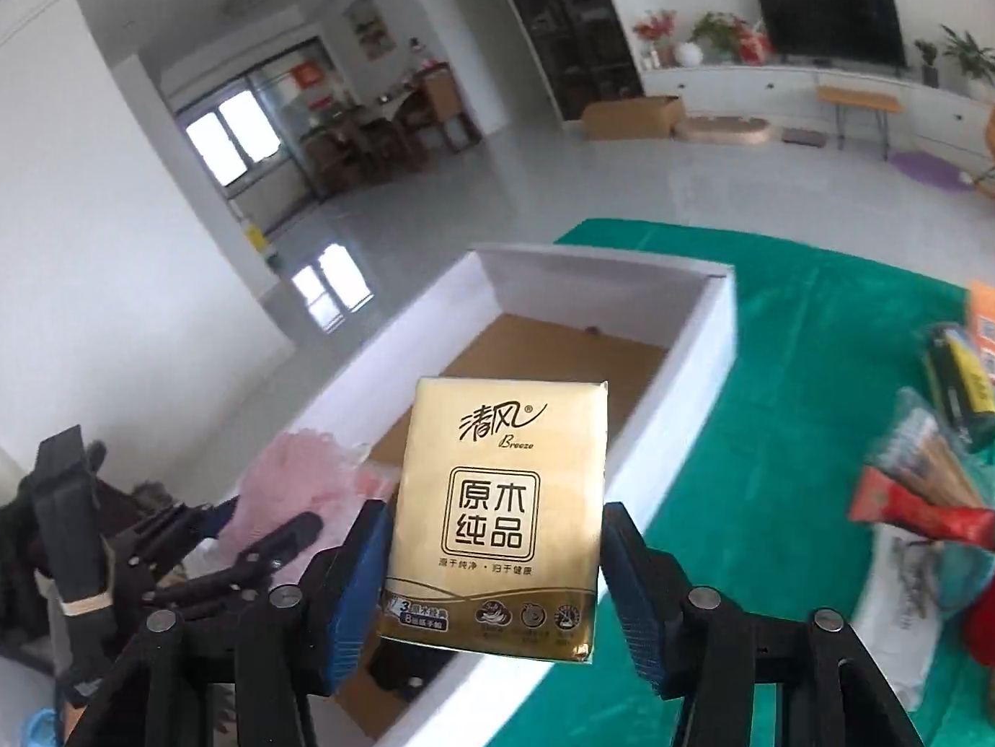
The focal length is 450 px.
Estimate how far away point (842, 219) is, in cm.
123.2
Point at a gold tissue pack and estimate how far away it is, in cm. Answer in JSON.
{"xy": [494, 560], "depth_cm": 10.1}
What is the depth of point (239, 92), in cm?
364.4
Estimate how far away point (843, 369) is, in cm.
30.8
